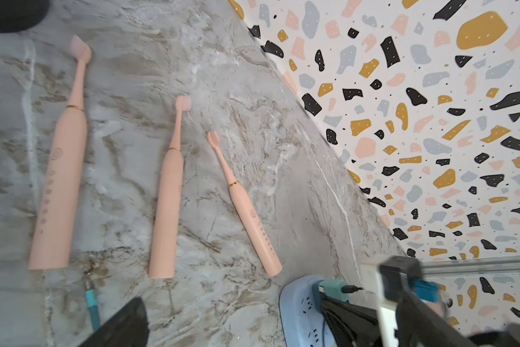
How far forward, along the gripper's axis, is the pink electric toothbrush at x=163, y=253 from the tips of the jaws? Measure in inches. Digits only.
4.9
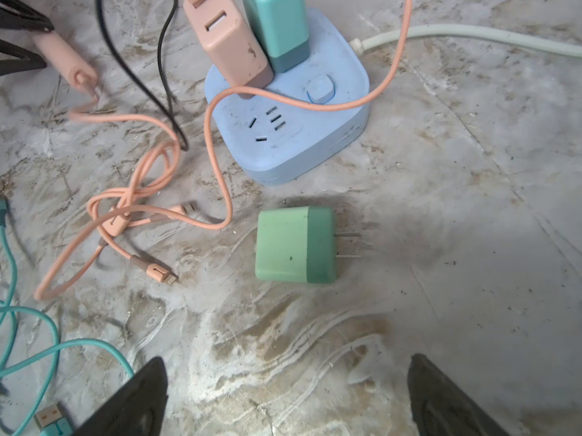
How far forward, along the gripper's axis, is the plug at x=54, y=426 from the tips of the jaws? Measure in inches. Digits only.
1.6
